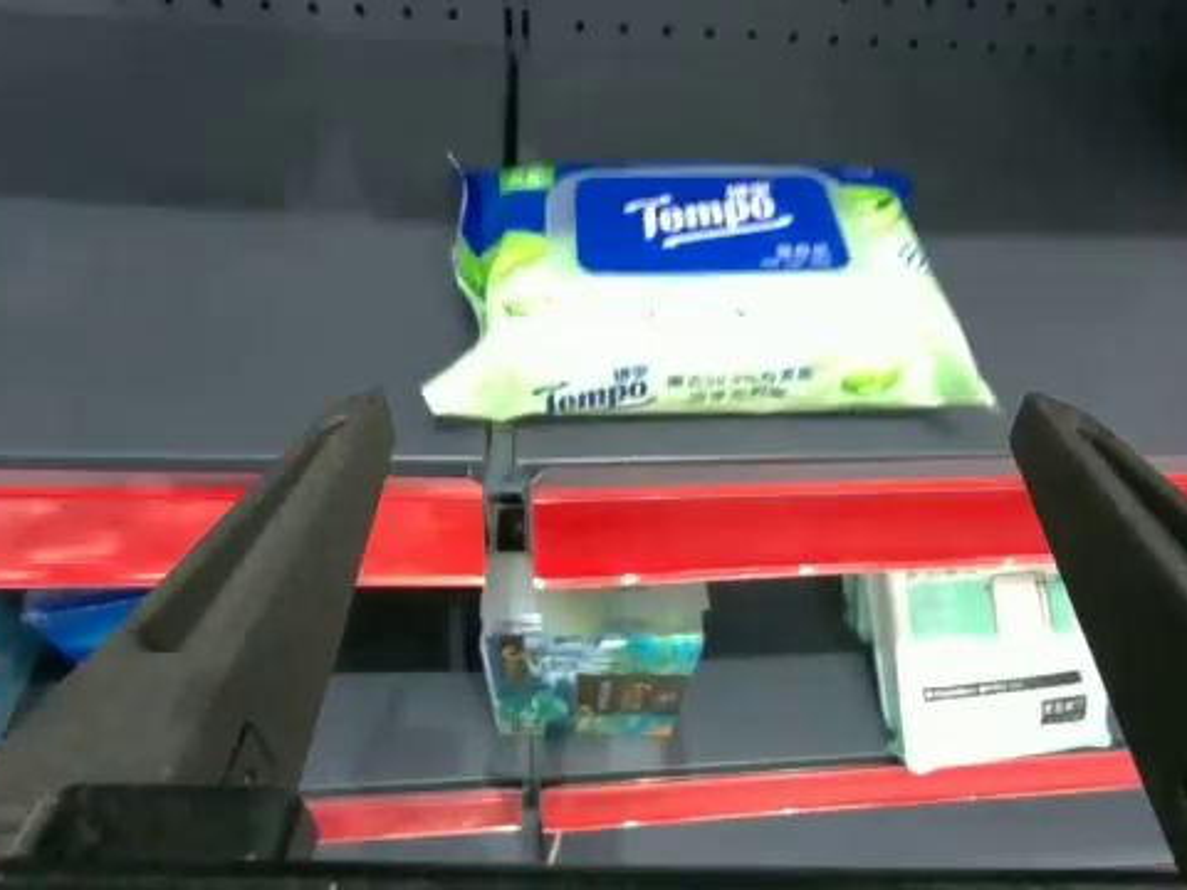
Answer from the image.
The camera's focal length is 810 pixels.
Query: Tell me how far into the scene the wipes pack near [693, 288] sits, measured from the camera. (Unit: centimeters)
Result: Approximately 27.7 centimeters
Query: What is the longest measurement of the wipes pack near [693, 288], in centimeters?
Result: Approximately 16.8 centimeters
